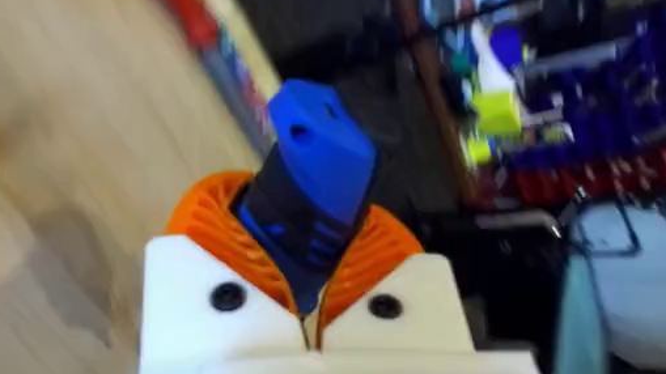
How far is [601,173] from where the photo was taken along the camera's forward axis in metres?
3.047

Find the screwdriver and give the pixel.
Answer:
(308, 195)

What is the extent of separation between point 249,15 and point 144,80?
1.662 meters

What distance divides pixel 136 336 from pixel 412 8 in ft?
3.754

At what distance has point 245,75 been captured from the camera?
463 mm

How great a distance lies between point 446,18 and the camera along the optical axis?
1366 mm

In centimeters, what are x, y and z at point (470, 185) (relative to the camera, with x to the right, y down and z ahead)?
(39.4, -0.6, 140.9)

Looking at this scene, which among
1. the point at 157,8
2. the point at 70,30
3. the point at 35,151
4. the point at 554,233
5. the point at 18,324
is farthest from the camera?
the point at 554,233

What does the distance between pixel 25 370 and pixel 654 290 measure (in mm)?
3273

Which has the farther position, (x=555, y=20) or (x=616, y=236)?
(x=616, y=236)

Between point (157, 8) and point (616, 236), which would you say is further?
point (616, 236)

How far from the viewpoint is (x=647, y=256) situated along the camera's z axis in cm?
277.4

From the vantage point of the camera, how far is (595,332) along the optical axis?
8.149 ft

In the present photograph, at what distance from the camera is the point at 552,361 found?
1.591m

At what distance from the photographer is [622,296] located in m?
2.901

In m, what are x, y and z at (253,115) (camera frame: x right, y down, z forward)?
(-0.081, -0.072, 0.478)

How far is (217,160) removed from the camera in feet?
1.444

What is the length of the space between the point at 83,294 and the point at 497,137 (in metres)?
1.412
